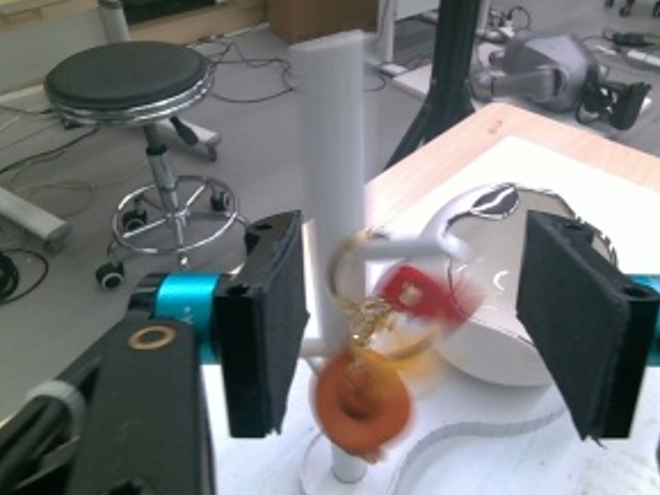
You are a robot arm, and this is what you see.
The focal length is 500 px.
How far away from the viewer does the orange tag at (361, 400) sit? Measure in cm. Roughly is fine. I'd estimate 18 centimetres.
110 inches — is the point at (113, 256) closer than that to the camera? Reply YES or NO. YES.
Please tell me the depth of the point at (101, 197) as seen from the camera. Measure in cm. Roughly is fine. It's roughly 151 centimetres from the lens.
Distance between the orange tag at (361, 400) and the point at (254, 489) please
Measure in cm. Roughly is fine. The distance is about 15 centimetres.
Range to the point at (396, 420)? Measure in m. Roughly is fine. Around 0.18 metres.
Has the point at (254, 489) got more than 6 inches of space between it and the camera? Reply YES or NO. YES.
